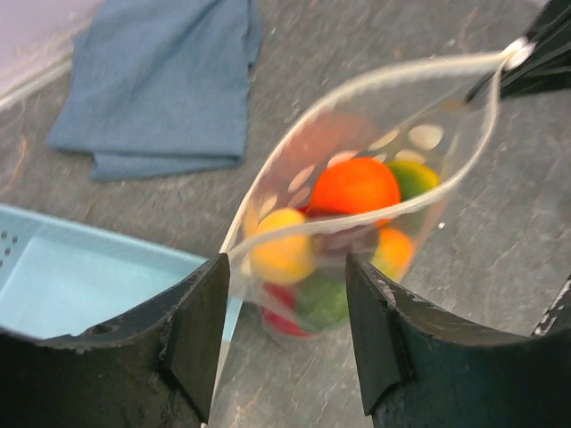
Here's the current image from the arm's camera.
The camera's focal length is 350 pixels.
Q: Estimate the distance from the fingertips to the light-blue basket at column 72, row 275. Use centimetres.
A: 36 cm.
